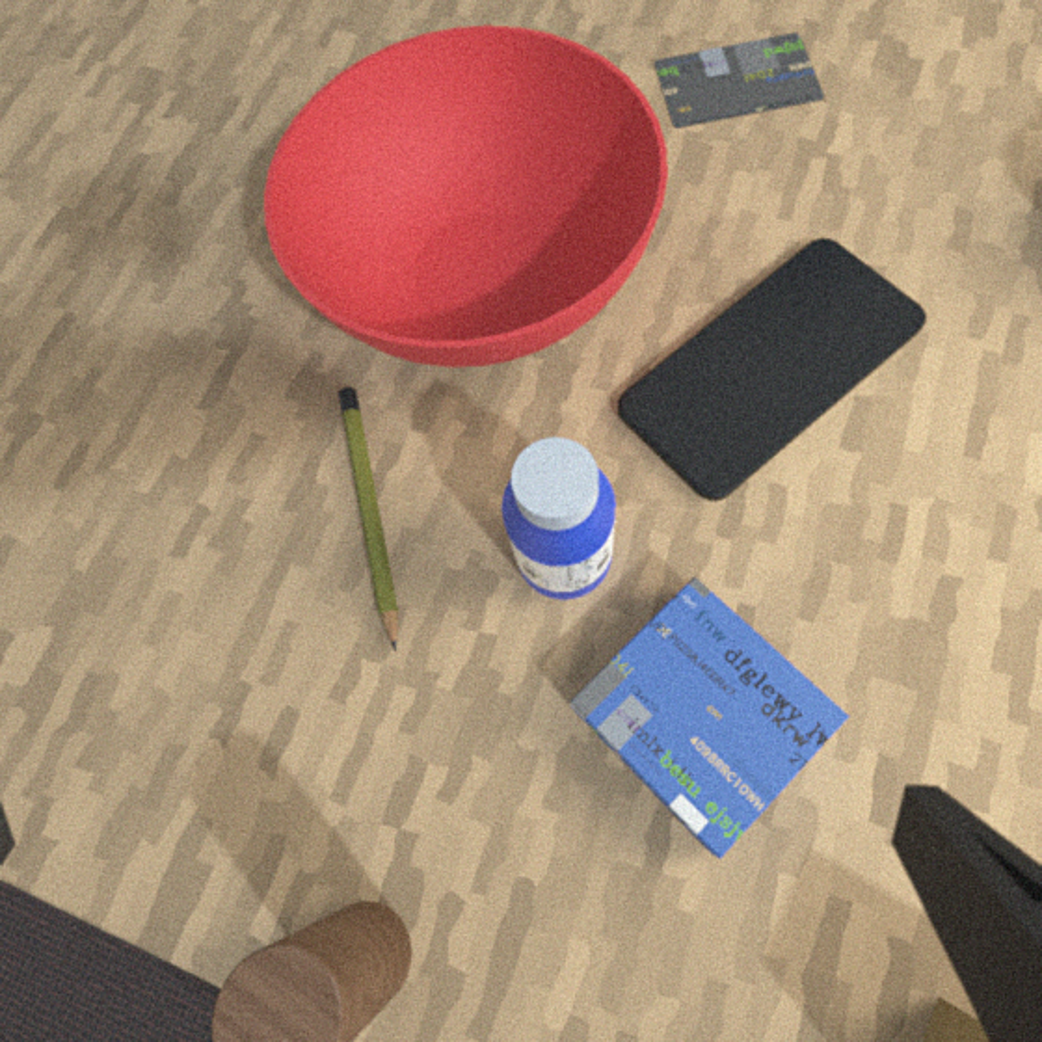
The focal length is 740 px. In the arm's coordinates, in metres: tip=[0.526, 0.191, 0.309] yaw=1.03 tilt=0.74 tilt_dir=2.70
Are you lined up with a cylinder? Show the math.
Cylinder: at (317, 979)
Where the gripper would land, going straight down: (551, 793)
Error right in the image ≈ -0.064 m
Error up in the image ≈ -0.049 m
Image right, in the arm's axes = (cos(yaw), sin(yaw)) = (cos(1.03), sin(1.03)) = (0.515, 0.857)
Image up, in the arm's axes = (-sin(yaw), cos(yaw)) = (-0.857, 0.515)
Move = error right × image right + error up × image up = -0.064 × (0.515, 0.857) + (-0.049) × (-0.857, 0.515) = (0.009, -0.080) m
New position = tip + move = (0.526, 0.191) + (0.009, -0.080) = (0.535, 0.111) m
Length of the move = √(0.009² + (-0.080)²) = 0.081 m
Lined up (within 0.02 m)? 0.081 ≥ 0.02, so no
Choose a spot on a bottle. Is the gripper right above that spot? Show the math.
Bottle: at (559, 518)
Where the gripper would land, going straight down: (551, 793)
Error right in the image ≈ 0.008 m
Error up in the image ≈ 0.089 m
Image right, in the arm's axes = (cos(yaw), sin(yaw)) = (cos(1.03), sin(1.03)) = (0.515, 0.857)
Image up, in the arm's axes = (-sin(yaw), cos(yaw)) = (-0.857, 0.515)
Move = error right × image right + error up × image up = 0.008 × (0.515, 0.857) + 0.089 × (-0.857, 0.515) = (-0.072, 0.053) m
New position = tip + move = (0.526, 0.191) + (-0.072, 0.053) = (0.454, 0.244) m
Length of the move = √((-0.072)² + 0.053²) = 0.089 m
Lined up (within 0.02 m)? 0.089 ≥ 0.02, so no
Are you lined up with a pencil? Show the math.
Pencil: at (369, 512)
Where the gripper would land, going straight down: (551, 793)
Error right in the image ≈ -0.083 m
Error up in the image ≈ 0.124 m
Image right, in the arm's axes = (cos(yaw), sin(yaw)) = (cos(1.03), sin(1.03)) = (0.515, 0.857)
Image up, in the arm's axes = (-sin(yaw), cos(yaw)) = (-0.857, 0.515)
Move = error right × image right + error up × image up = -0.083 × (0.515, 0.857) + 0.124 × (-0.857, 0.515) = (-0.149, -0.007) m
New position = tip + move = (0.526, 0.191) + (-0.149, -0.007) = (0.377, 0.184) m
Length of the move = √((-0.149)² + (-0.007)²) = 0.149 m
Lined up (within 0.02 m)? 0.149 ≥ 0.02, so no
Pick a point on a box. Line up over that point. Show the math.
Box: at (708, 715)
Where the gripper would land, going straight down: (551, 793)
Error right in the image ≈ 0.063 m
Error up in the image ≈ 0.030 m
Image right, in the arm's axes = (cos(yaw), sin(yaw)) = (cos(1.03), sin(1.03)) = (0.515, 0.857)
Image up, in the arm's axes = (-sin(yaw), cos(yaw)) = (-0.857, 0.515)
Move = error right × image right + error up × image up = 0.063 × (0.515, 0.857) + 0.030 × (-0.857, 0.515) = (0.007, 0.069) m
New position = tip + move = (0.526, 0.191) + (0.007, 0.069) = (0.533, 0.260) m
Length of the move = √(0.007² + 0.069²) = 0.069 m
Lined up before the move (within 0.02 m)? 0.069 ≥ 0.02, so no
